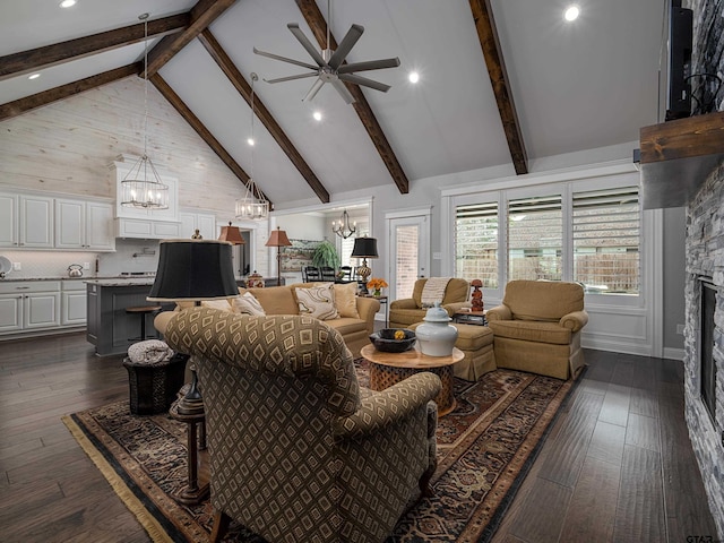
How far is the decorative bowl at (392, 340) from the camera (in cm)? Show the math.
Opposite edges: (369, 338), (415, 338)
Physical span ≈ 36.5 cm
Span in the image = 415 - 369 = 46 px
Focal length ≈ 350 px
Depth = focal length × physical span / span in the image = 350 × 36.5 / 46 = 277.7 cm
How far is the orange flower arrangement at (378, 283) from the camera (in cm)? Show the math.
Opposite edges: (367, 283), (388, 285)
Physical span ≈ 31.9 cm
Span in the image = √((388 - 367)² + (285 - 283)²) = 21 px
Depth = focal length × physical span / span in the image = 350 × 31.9 / 21 = 531.7 cm
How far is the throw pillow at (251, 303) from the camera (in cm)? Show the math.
Opposite edges: (232, 306), (265, 311)
Physical span ≈ 31.2 cm
Span in the image = √((265 - 232)² + (311 - 306)²) = 33 px
Depth = focal length × physical span / span in the image = 350 × 31.2 / 33 = 330.9 cm
